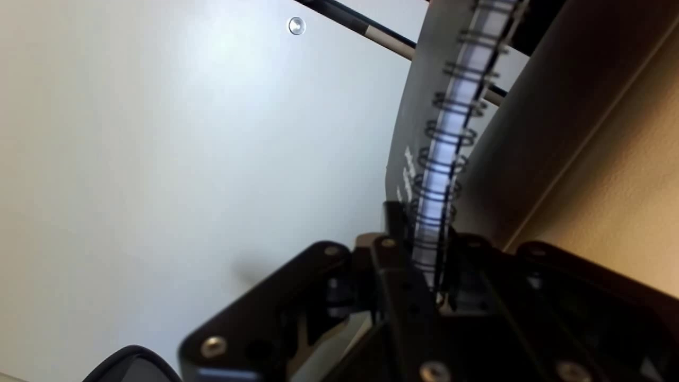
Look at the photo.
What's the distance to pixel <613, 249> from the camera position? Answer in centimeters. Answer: 17 cm
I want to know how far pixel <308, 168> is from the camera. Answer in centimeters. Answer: 144 cm
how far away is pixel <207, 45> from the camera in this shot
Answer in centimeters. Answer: 130 cm
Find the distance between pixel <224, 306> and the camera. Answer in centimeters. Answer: 166 cm
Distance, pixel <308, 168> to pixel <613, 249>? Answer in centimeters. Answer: 130 cm
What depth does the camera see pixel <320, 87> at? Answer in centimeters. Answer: 135 cm
